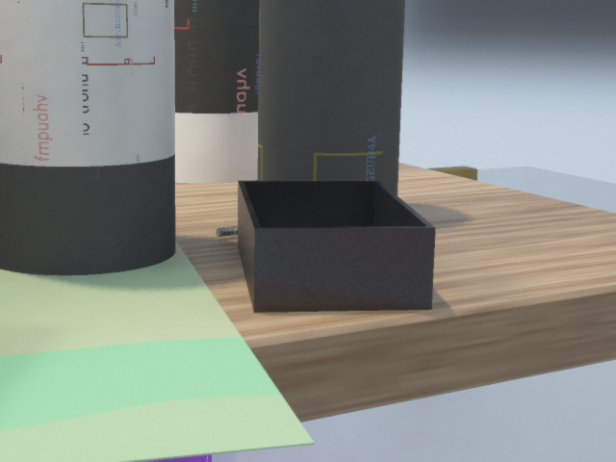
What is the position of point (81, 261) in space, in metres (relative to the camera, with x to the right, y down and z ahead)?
(-0.082, 0.011, 0.365)

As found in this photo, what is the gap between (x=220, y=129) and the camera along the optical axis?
1.875ft

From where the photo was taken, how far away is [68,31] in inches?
13.68

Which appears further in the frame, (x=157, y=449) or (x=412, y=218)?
(x=412, y=218)

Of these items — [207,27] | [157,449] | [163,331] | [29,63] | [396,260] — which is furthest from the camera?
[207,27]

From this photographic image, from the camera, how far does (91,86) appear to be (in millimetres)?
353

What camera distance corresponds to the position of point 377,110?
1.479 ft

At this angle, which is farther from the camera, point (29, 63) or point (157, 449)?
point (29, 63)

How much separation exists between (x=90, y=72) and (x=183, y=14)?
214 millimetres

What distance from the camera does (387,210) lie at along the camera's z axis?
1.290ft

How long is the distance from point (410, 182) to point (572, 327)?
24.5 centimetres

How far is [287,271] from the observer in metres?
0.32

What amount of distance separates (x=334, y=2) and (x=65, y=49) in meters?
0.13

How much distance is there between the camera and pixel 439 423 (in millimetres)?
2353

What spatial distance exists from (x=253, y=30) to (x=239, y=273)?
23.6cm

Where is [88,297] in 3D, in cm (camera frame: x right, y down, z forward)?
(-7.4, 2.2, 33.7)

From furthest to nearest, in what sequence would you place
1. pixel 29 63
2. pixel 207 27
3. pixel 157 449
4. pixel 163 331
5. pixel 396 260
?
pixel 207 27, pixel 29 63, pixel 396 260, pixel 163 331, pixel 157 449

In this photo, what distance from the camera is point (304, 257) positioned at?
324mm

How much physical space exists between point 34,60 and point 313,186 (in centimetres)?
12.5

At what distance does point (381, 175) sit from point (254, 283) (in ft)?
0.50

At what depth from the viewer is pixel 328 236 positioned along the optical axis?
32.3cm

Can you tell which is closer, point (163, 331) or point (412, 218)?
point (163, 331)

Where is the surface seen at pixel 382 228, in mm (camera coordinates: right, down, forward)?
(24, -1, 325)
